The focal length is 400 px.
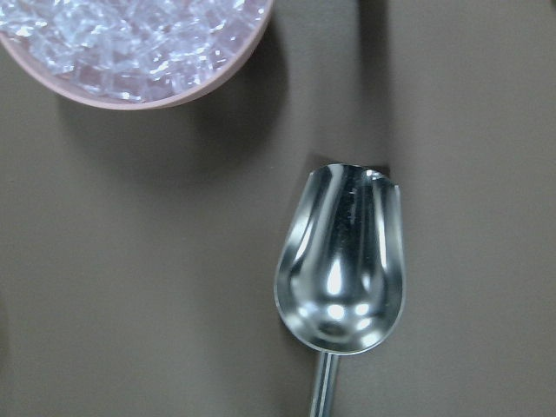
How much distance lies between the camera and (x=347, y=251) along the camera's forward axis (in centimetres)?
31.5

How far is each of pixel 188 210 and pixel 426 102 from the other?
219 mm

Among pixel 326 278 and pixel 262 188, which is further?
pixel 262 188

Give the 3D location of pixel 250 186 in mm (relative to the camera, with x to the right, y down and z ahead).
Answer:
(-24, -18, 344)

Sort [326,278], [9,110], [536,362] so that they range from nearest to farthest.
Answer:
1. [326,278]
2. [536,362]
3. [9,110]

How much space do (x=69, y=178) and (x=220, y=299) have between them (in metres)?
0.171

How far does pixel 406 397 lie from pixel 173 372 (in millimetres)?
204

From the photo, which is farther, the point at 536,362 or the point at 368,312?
the point at 536,362

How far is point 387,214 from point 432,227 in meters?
0.045

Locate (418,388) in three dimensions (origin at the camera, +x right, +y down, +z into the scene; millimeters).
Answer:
(119, 155, 343)

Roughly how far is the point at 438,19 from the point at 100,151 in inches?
12.03

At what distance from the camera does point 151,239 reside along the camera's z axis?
0.353 meters

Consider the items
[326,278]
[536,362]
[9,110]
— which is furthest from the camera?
[9,110]

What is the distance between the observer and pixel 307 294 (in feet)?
1.014

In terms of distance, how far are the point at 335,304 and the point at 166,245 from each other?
15.4cm

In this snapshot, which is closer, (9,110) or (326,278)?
(326,278)

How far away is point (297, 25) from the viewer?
1.098 feet

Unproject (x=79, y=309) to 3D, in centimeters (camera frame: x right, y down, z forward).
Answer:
(-18.0, 9.2, 36.1)

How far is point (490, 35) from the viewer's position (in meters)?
0.324

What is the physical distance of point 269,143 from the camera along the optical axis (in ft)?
1.120

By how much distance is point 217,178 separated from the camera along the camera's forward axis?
0.346m

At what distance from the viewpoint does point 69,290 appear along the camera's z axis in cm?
36.1

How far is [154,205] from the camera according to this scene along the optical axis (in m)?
0.351
